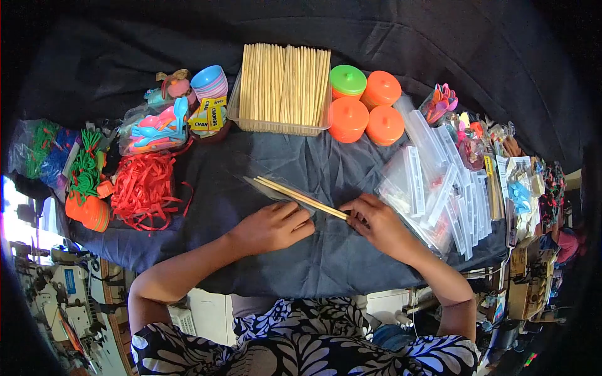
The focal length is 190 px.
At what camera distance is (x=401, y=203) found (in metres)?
0.353

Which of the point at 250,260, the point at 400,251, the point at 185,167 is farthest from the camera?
the point at 185,167

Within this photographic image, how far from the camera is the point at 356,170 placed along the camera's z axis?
0.375 metres

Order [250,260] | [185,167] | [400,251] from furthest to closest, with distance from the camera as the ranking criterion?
[185,167] > [250,260] > [400,251]

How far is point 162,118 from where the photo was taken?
32.2cm

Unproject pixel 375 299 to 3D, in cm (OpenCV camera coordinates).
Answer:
(44.3, 65.1, 95.1)

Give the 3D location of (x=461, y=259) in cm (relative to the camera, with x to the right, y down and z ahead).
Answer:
(39.2, 17.0, 32.3)

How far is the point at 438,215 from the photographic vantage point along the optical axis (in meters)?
0.336

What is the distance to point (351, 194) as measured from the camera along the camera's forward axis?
362 millimetres

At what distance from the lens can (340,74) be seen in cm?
34.1

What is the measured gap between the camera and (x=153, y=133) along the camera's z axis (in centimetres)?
30.5

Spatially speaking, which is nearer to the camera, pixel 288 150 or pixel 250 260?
pixel 250 260

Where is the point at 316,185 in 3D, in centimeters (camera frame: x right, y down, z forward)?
(2.9, -0.7, 36.0)

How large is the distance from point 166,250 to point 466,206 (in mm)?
669

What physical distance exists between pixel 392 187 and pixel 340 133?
0.150 m

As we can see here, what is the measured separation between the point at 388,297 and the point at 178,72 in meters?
1.375

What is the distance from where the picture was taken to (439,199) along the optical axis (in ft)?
1.120

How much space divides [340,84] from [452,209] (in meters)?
0.375

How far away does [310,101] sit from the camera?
35.6cm

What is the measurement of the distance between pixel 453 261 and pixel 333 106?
1.447ft

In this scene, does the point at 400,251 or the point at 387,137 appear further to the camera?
the point at 387,137

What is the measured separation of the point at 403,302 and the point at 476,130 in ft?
3.509

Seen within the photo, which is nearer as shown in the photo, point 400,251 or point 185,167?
point 400,251
